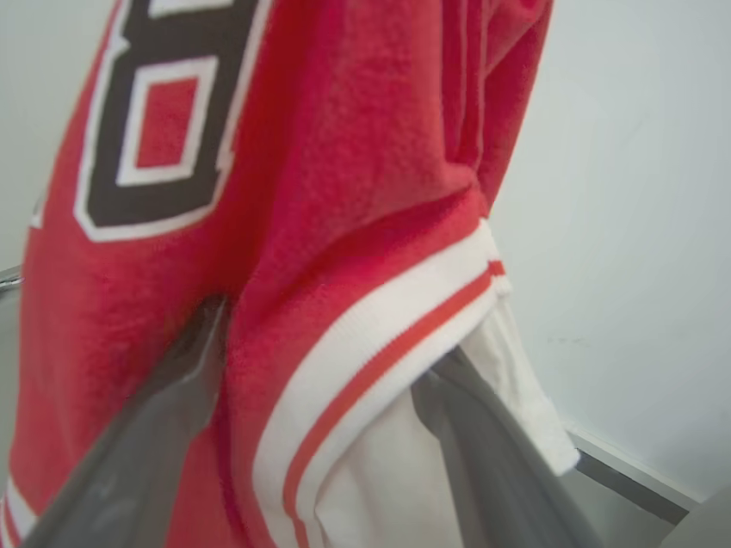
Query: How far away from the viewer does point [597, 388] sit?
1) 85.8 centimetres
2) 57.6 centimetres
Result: 2
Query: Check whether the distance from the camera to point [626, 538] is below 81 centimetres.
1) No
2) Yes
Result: 2
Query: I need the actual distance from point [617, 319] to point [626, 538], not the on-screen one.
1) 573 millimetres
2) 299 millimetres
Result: 2
